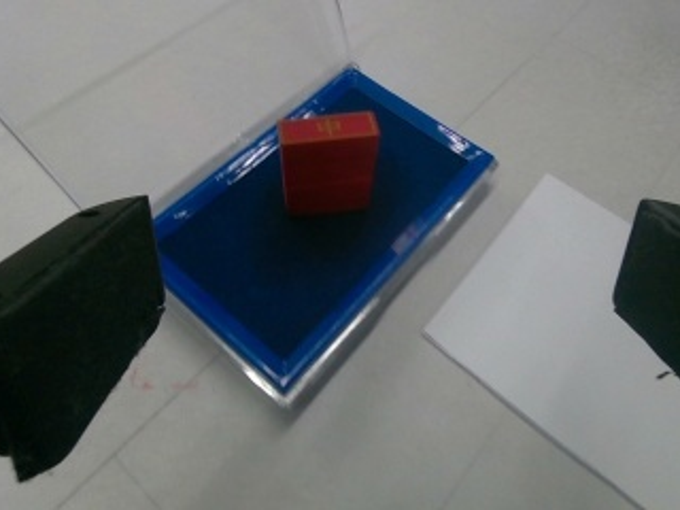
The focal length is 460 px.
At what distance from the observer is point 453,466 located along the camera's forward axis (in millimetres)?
153

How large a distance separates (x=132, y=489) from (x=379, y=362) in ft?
0.298

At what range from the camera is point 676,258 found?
7.3 centimetres

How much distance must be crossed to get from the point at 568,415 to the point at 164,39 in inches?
10.28

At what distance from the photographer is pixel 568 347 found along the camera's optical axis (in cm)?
17.4

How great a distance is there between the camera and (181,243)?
0.576 ft

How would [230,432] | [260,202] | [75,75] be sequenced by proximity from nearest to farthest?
[230,432]
[260,202]
[75,75]

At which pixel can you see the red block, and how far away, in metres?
(328, 162), 0.159 metres

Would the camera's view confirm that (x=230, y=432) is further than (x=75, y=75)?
No

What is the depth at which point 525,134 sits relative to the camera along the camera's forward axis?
227mm

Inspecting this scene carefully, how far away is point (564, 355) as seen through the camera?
173mm

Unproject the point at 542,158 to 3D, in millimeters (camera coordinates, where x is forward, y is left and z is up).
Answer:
(220, -99, 47)

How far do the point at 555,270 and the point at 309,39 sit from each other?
0.583 feet

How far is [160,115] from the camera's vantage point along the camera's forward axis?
224mm

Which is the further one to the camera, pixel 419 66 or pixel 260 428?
pixel 419 66

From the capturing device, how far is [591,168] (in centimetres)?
21.8

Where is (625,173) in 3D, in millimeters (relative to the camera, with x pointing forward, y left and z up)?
(218, -139, 40)

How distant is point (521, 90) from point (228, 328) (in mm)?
195
